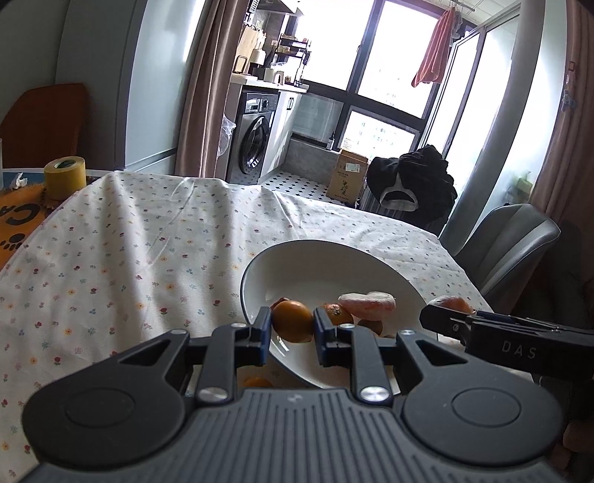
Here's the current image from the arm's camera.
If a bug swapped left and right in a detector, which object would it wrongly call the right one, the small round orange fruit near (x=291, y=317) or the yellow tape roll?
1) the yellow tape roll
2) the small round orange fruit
1
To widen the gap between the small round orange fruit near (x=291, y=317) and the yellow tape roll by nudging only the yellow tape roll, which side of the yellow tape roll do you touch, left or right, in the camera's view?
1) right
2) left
1
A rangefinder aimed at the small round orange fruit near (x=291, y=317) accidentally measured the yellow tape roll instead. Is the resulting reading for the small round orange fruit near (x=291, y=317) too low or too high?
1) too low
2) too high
2
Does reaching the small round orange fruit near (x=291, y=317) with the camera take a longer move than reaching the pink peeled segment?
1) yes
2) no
2
